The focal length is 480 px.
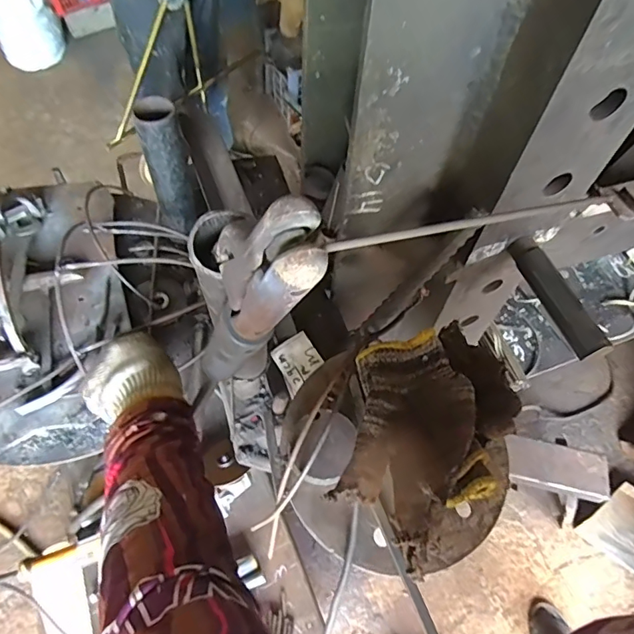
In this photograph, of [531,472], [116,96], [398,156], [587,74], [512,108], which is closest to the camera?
[587,74]

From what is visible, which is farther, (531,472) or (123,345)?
(531,472)

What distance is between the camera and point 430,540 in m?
0.390

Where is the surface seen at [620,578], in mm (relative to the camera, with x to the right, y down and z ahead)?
(764, 659, 1219)

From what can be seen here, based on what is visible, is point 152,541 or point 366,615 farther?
point 366,615

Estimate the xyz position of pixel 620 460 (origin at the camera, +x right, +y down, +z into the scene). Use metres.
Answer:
(0.852, 0.404, 1.360)

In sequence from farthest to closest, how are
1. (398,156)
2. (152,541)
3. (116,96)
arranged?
(116,96) → (398,156) → (152,541)

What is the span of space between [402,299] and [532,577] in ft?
3.400

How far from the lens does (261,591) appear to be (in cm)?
73.0

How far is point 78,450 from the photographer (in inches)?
21.72

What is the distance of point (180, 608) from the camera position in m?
0.260

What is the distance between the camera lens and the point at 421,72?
417 mm

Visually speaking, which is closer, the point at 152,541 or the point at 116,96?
the point at 152,541

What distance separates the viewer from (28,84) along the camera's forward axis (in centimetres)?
211.9

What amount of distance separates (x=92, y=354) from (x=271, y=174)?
433 millimetres

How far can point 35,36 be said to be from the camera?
205.0 cm

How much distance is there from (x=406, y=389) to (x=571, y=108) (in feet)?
0.904

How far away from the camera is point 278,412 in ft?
1.745

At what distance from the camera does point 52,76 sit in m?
2.150

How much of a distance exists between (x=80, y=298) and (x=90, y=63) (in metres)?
2.032

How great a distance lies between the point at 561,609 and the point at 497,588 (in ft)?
0.509

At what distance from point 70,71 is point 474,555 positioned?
97.91 inches

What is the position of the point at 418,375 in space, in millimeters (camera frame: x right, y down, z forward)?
(95, 55, 454)
